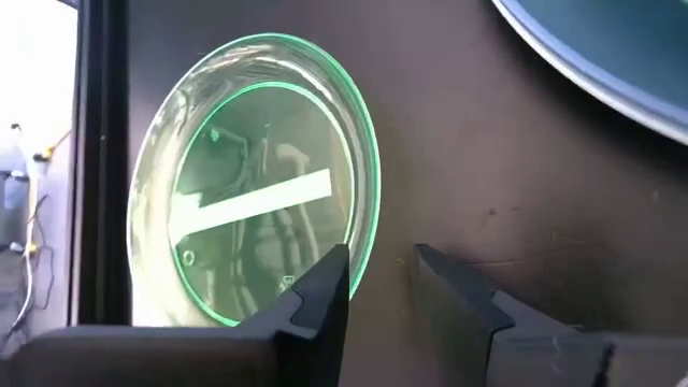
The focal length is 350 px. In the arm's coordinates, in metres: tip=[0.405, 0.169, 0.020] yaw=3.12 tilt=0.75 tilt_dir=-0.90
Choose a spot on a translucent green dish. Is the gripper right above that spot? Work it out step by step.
Translucent green dish: pixel (254, 192)
Spot straight below the gripper: (407, 259)
Error right in the image ~ -0.058 m
Error up in the image ~ 0.028 m
Image right, in the arm's axes = (cos(yaw), sin(yaw)) = (cos(3.12), sin(3.12)) = (-1.000, 0.022)
Image up, in the arm's axes = (-sin(yaw), cos(yaw)) = (-0.022, -1.000)
Move = error right * image right + error up * image up = -0.058 * (-1.000, 0.022) + 0.028 * (-0.022, -1.000) = (0.057, -0.029) m
New position = tip + move = (0.405, 0.169) + (0.057, -0.029) = (0.462, 0.140) m
Length of the move = sqrt(0.057**2 + (-0.029)**2) = 0.064 m
Lined up (within 0.02 m)? 0.064 >= 0.02, so no
